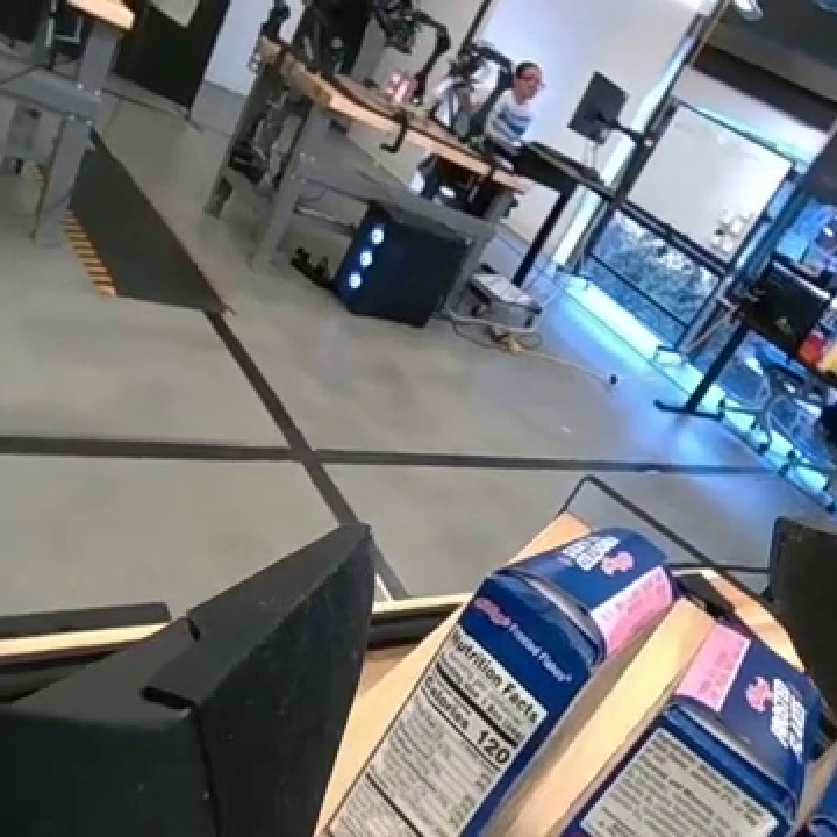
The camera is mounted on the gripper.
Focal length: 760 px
1. How far away along the pointing direction is the small blue cardboard cereal box at (559, 607) from the gripper fingertips? Tell me briefly.
8.2cm in the pointing direction.
2. Does the robot need to move its hand up or down, as its camera sees things, to point at the small blue cardboard cereal box at (559, 607)? Tell me briefly.
I'd say down.
